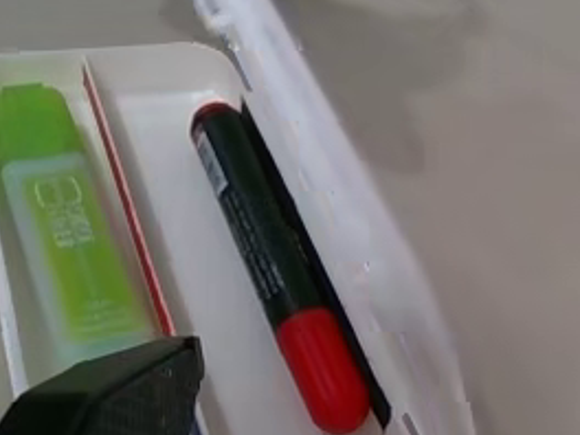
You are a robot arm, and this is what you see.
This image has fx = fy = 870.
Relative to the camera, point x=5, y=280 sits at a depth of 26.9 centimeters.
Point x=45, y=141 appears at a camera distance of 28.7 centimeters.
Measured from the camera, the farther of point x=416, y=139 and point x=75, y=376 is point x=416, y=139.
The range from the camera to point x=201, y=330 is 26.3 centimeters.
